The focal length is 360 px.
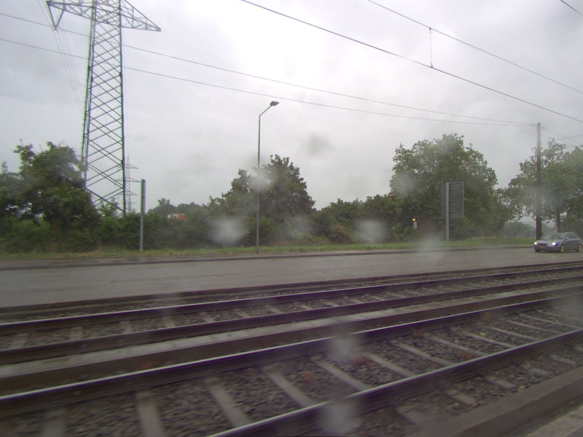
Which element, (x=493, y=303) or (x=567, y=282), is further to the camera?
(x=567, y=282)

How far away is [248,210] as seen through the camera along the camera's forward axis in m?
32.6

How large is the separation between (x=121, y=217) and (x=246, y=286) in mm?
16067

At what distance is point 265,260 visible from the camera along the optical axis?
1681 centimetres

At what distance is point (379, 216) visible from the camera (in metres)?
38.0

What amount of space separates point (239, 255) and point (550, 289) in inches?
542

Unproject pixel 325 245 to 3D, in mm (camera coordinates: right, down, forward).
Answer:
(2498, 1922, 25921)

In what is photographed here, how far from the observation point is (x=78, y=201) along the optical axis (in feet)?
62.6

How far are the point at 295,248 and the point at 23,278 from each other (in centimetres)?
1557

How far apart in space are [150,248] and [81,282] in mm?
11244

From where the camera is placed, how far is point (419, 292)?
886 cm

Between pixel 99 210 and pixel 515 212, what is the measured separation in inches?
2049

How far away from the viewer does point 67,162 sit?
787 inches

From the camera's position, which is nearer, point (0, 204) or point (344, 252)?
point (0, 204)

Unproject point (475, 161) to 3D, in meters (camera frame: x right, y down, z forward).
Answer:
(29.28, -8.79, 55.41)

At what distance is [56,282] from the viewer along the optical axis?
986cm

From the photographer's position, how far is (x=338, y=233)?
108 ft

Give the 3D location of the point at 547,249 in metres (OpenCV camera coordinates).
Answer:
(18.15, 2.12, 24.35)

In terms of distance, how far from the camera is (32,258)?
9.66 metres

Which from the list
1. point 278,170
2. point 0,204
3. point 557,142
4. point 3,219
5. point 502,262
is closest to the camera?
point 502,262

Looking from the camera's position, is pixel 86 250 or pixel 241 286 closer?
pixel 241 286

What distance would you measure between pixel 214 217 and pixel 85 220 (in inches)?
292

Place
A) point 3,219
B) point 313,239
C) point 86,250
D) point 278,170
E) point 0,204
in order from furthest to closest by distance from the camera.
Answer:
1. point 278,170
2. point 313,239
3. point 3,219
4. point 86,250
5. point 0,204
